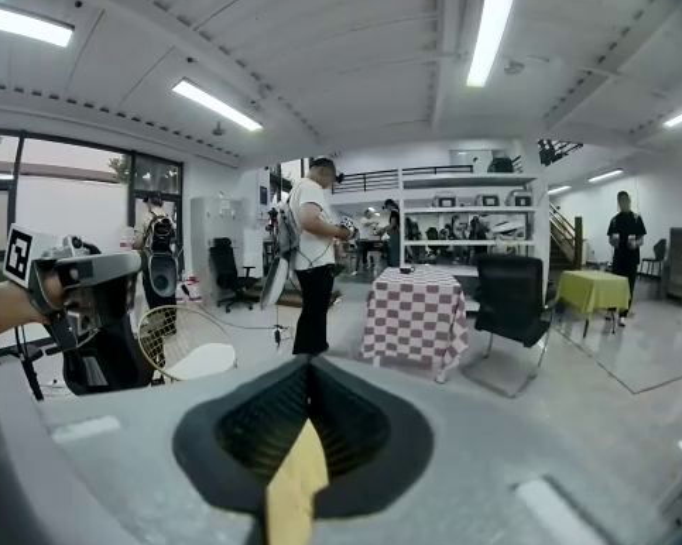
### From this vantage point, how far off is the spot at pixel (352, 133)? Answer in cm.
About 334.5 cm.

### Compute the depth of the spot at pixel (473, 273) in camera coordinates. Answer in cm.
About 258.7 cm.

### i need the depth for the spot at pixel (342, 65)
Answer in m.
About 1.705 m.

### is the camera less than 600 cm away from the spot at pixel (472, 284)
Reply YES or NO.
YES.

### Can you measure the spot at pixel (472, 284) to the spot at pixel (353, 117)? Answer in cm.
About 327.1 cm.

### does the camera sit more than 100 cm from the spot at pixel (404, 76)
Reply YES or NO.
YES.

